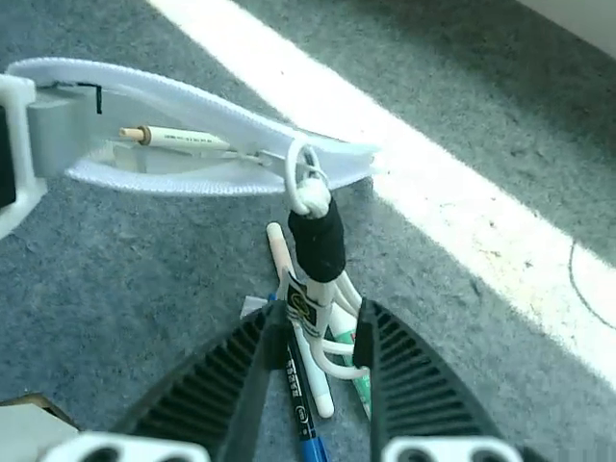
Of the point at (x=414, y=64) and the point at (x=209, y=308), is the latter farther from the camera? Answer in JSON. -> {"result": false}
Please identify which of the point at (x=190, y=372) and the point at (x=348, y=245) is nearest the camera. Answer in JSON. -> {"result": "point at (x=190, y=372)"}
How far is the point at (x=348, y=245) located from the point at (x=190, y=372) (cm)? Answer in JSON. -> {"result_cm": 24.0}
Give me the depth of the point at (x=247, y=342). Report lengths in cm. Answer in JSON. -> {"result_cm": 10.9}
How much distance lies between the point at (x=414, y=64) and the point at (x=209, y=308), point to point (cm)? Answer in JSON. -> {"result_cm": 27.0}
